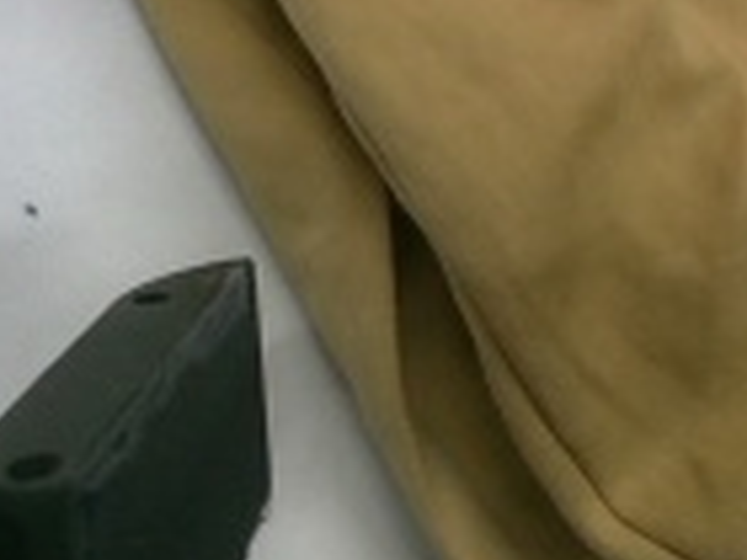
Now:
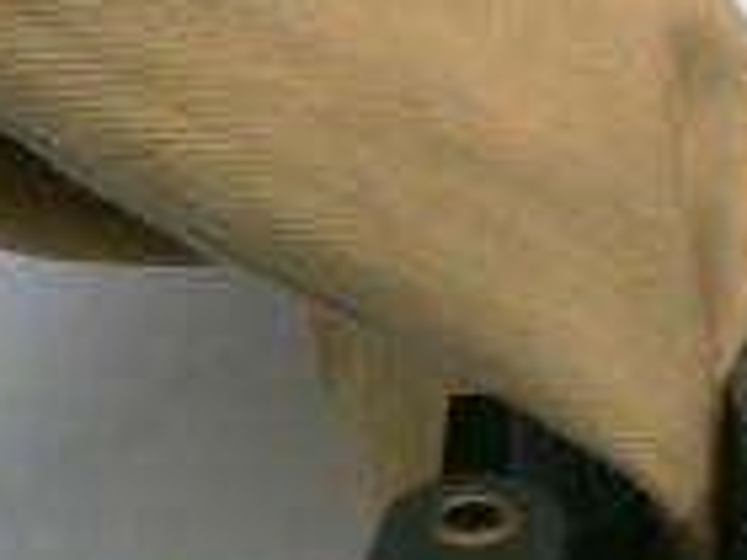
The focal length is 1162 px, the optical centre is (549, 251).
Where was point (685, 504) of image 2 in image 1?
moved
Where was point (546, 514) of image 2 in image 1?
on the gripper
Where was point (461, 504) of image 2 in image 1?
on the gripper
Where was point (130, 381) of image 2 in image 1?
out of view
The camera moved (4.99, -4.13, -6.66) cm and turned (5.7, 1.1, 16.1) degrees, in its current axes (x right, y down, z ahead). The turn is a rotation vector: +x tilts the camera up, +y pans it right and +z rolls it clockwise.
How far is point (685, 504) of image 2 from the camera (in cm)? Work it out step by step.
Match in image 1: it moved, so can't triangulate
Estimated depth ≈ 8.5 cm
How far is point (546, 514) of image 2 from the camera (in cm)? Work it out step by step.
Match in image 1: it moves with the camera, so can't triangulate
Estimated depth ≈ 7.1 cm
